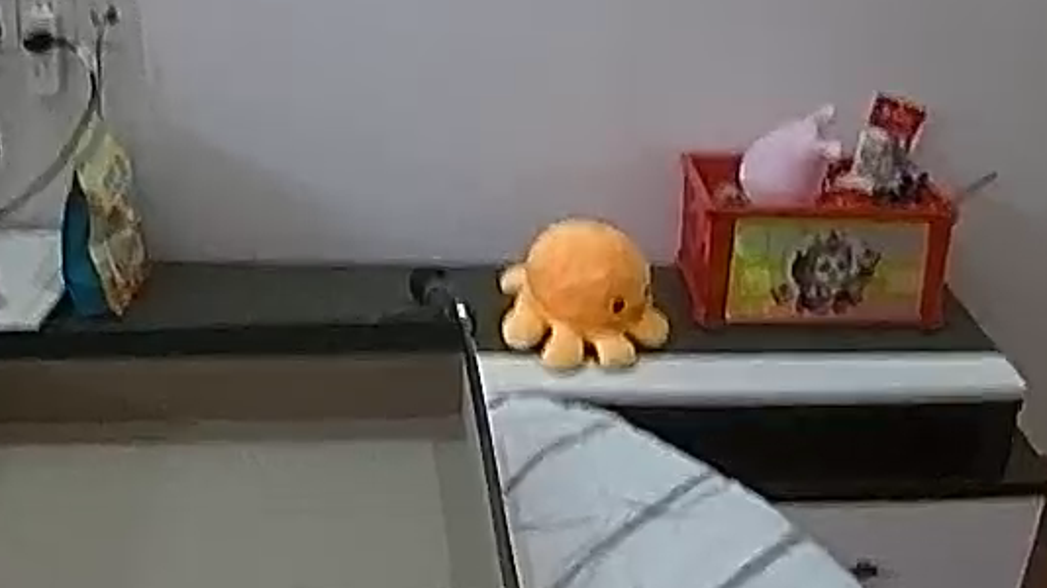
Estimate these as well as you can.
Prompt: Destination is the pink box seen at (157, 489). Moving the orange plush there: closer to the camera or farther from the camera?
Response: closer

Prompt: Is the orange plush less wide than 300 mm?
Response: Yes

Prompt: As seen in the frame, should the red crate seen at (814, 244) be carried up or down to reach the pink box seen at (157, 489)?
Response: down

Prompt: Where the pink box seen at (157, 489) is the reference, is the low cabinet seen at (765, 381) right or left of it in the photo?
Response: right

